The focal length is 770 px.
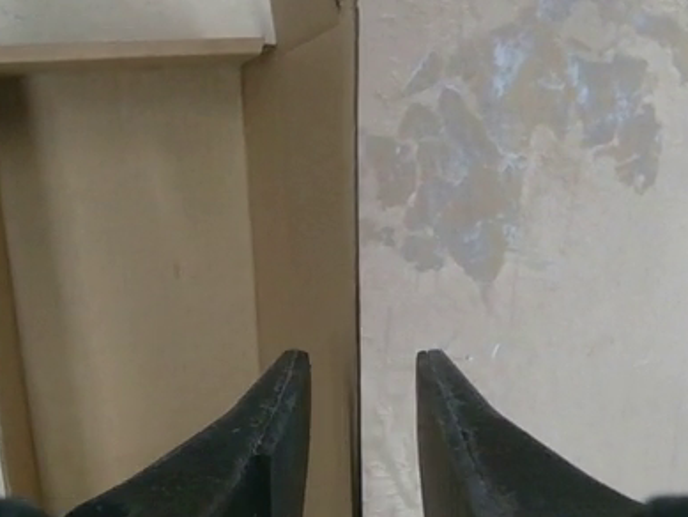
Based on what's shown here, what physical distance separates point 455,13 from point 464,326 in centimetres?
12.8

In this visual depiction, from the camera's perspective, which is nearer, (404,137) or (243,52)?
(243,52)

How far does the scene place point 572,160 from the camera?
32.7 cm

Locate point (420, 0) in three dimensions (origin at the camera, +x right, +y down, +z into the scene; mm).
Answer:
(30, -99, 298)

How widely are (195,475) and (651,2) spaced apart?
31.0 centimetres

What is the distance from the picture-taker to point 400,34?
0.980ft

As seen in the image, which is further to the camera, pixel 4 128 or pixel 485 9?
pixel 485 9

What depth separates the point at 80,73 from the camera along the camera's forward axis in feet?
0.884

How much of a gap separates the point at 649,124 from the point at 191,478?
30.3cm

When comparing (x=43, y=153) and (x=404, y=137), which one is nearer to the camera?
(x=43, y=153)

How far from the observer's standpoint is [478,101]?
31.1 cm

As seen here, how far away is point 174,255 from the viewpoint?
29.1cm

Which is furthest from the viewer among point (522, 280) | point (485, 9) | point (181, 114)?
point (522, 280)

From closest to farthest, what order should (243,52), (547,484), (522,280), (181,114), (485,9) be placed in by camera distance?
(547,484), (243,52), (181,114), (485,9), (522,280)

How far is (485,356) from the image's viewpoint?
0.332 m

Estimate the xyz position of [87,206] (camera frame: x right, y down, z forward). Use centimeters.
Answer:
(-9.2, -1.9, 28.0)

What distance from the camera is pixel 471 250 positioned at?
0.322m

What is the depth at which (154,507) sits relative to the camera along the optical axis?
0.074 m

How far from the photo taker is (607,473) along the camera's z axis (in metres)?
0.361

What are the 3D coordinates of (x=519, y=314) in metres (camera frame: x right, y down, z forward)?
(0.077, 0.024, 0.333)

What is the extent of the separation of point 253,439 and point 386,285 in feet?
0.724

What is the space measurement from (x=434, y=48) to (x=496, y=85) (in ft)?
0.099

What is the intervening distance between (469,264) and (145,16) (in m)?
0.158
